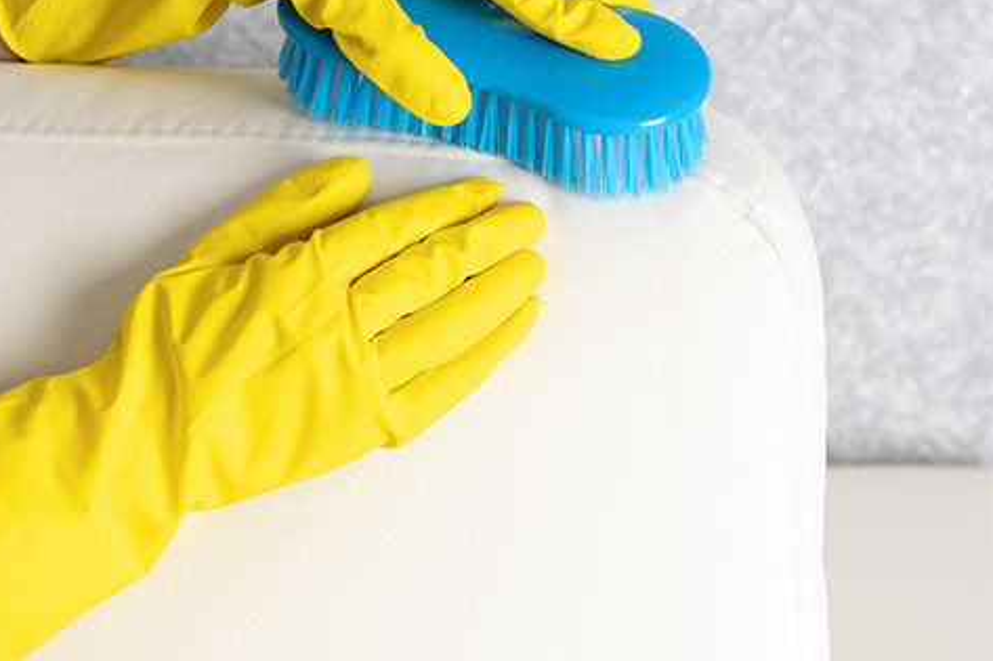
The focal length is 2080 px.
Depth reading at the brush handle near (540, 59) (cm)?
Maybe 71.3 cm.

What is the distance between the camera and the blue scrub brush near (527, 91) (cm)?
Looks like 70.7 cm.

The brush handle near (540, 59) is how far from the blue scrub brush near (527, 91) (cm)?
Roughly 1.3 cm.

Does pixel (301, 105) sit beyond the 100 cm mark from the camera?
No

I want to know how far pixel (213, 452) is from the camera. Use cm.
Roughly 66.0 cm from the viewpoint.

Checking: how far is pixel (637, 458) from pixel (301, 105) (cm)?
It's about 17.6 cm.

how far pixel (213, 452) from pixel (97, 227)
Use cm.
I'd say 9.6 cm.

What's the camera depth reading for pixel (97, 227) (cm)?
71.0 cm or so.

